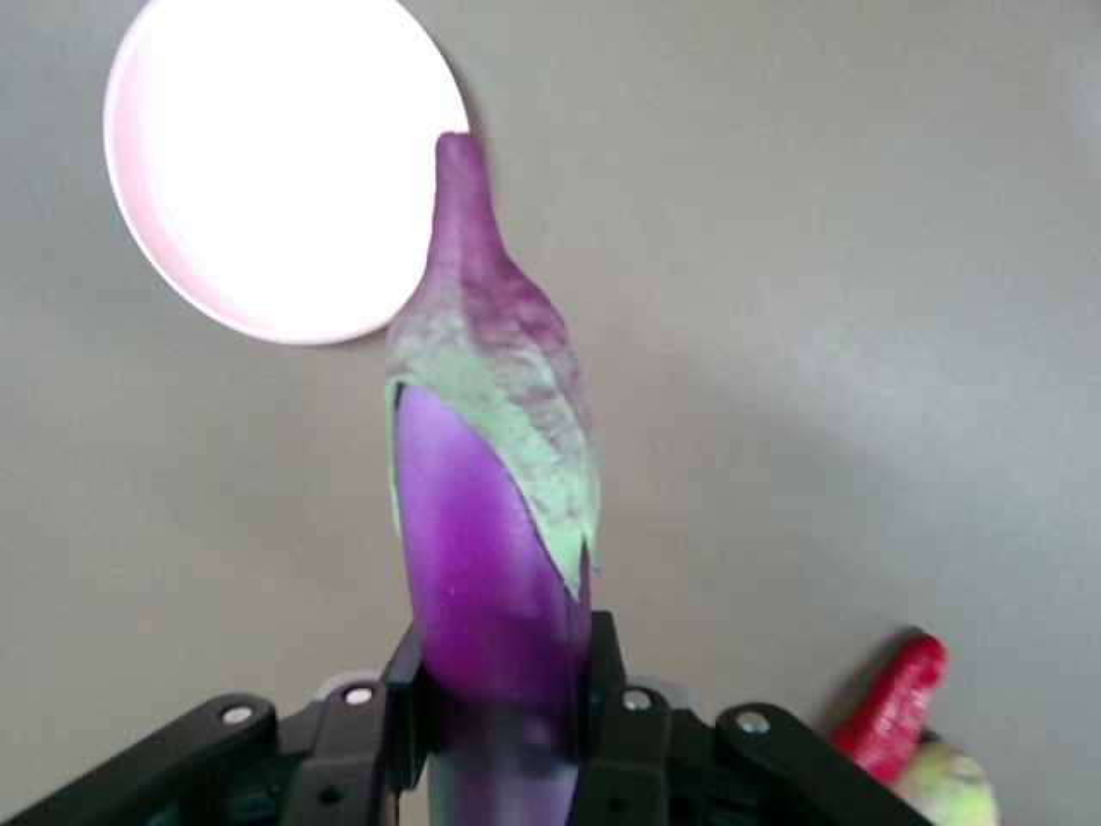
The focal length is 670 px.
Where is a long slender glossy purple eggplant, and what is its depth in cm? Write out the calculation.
Position in the image: (494, 480)
Opposite edges: (392, 487), (595, 474)
Span in pixels = sqrt((595 - 392)**2 + (487 - 474)**2) = 203 px
Physical span ~ 3.4 cm
Depth = focal length * physical span / span in pixels = 670 * 3.4 / 203 = 11.2 cm
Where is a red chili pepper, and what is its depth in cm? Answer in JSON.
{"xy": [878, 739], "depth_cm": 43.3}
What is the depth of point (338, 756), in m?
0.10
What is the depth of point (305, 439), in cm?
42.2
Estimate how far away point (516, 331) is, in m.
0.11
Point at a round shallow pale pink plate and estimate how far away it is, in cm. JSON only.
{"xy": [272, 128], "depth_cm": 37.3}
